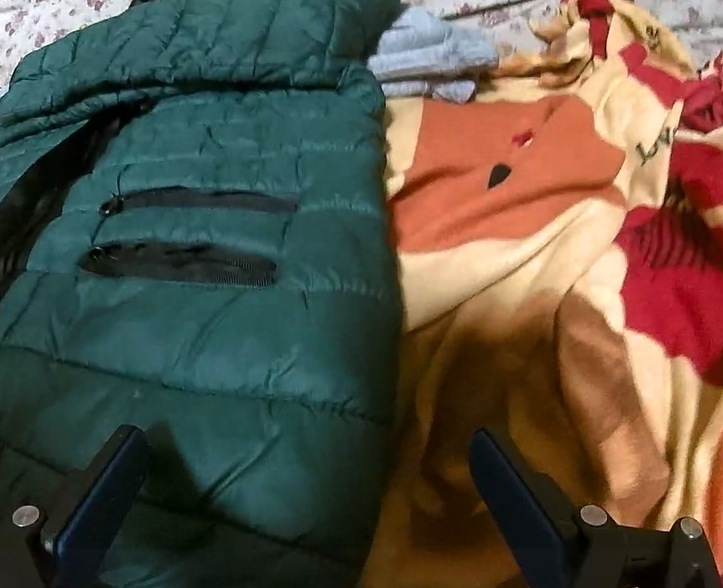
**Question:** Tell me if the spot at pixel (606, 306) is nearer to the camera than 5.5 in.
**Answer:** nope

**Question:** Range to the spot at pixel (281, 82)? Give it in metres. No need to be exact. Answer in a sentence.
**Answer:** The spot at pixel (281, 82) has a depth from the camera of 0.27 m.

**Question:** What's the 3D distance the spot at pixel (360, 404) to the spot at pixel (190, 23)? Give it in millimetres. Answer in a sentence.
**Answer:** The vector from the spot at pixel (360, 404) to the spot at pixel (190, 23) has a length of 366 mm.

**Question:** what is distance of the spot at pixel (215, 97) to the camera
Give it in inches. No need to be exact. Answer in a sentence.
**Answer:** The estimated depth of the spot at pixel (215, 97) from the camera is 11 in.

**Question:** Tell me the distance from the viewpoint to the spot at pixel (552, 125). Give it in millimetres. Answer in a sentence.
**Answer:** The camera sees the spot at pixel (552, 125) at a depth of 258 mm.

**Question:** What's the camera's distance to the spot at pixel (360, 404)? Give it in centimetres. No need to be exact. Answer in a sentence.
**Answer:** The spot at pixel (360, 404) appears at a camera distance of 13 cm.

